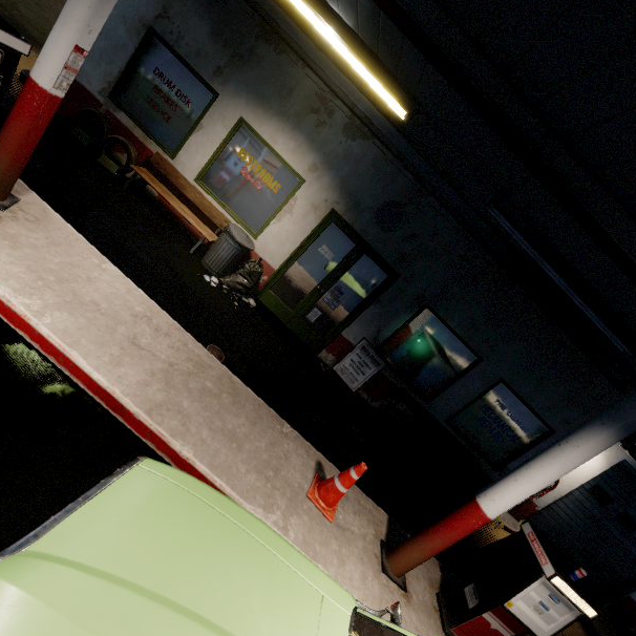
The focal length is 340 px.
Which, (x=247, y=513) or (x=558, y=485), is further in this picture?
(x=558, y=485)

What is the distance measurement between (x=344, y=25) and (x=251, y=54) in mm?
2853

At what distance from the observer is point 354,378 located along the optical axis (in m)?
7.14

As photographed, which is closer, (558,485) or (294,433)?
(294,433)

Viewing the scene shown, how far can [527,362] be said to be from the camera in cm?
695

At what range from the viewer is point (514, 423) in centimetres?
741

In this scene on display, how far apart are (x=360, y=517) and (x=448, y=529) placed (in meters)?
1.10

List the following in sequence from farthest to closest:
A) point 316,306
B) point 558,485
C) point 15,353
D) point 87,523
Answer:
point 558,485
point 316,306
point 15,353
point 87,523

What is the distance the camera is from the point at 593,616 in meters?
3.47

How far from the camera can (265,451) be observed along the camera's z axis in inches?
155

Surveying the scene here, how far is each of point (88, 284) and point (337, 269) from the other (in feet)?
14.7

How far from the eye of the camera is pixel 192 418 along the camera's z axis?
139 inches

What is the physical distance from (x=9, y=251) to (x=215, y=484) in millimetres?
3067

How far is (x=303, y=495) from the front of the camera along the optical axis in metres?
3.89

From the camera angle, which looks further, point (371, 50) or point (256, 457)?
point (371, 50)

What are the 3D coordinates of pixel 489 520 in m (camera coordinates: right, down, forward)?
(1.84, 2.16, 3.61)

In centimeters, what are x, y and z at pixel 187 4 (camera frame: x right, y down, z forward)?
(-239, -575, 608)

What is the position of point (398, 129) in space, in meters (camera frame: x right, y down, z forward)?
(1.42, -3.34, 5.86)

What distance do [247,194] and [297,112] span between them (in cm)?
182

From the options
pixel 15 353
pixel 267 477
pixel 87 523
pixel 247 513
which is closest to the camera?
pixel 87 523

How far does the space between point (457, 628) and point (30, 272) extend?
19.8 ft

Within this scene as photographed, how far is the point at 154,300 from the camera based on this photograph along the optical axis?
15.8ft

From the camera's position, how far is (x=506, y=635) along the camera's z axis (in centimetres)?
381
